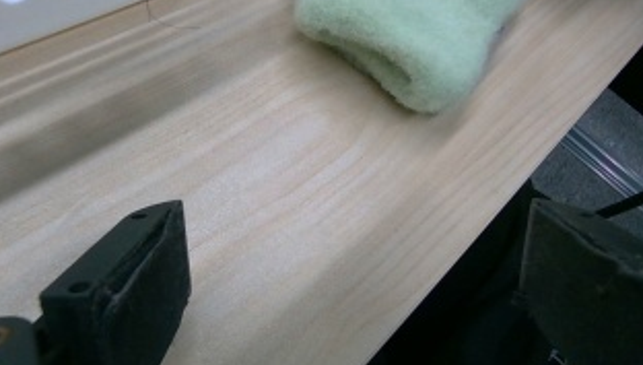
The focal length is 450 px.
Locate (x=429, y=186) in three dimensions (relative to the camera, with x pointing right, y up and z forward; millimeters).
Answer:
(36, -1, 151)

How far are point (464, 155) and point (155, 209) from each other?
11.4cm

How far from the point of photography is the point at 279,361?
11.1 centimetres

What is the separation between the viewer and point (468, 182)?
156 mm

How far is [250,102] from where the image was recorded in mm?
150

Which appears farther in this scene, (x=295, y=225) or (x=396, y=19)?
(x=396, y=19)

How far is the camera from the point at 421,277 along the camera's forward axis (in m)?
0.133

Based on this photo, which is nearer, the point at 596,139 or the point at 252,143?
the point at 252,143

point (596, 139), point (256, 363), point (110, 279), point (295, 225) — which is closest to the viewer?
point (110, 279)

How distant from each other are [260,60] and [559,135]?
122 millimetres

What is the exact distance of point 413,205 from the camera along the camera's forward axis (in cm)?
14.5

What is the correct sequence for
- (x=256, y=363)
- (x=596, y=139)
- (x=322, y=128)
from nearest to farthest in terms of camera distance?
(x=256, y=363), (x=322, y=128), (x=596, y=139)

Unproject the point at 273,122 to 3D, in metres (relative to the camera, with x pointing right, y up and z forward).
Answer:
(-0.016, 0.020, 0.148)

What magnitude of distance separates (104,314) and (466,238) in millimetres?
113

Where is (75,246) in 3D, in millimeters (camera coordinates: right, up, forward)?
(-62, -16, 113)

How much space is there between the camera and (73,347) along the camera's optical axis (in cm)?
6.1

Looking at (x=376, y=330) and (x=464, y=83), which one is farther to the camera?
(x=464, y=83)

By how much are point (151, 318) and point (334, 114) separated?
3.90 inches

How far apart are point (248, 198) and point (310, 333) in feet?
0.138

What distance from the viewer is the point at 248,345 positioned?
0.111 metres

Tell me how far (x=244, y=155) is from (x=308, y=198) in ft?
0.078

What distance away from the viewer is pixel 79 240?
11.4 centimetres

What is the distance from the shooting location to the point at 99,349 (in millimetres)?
61
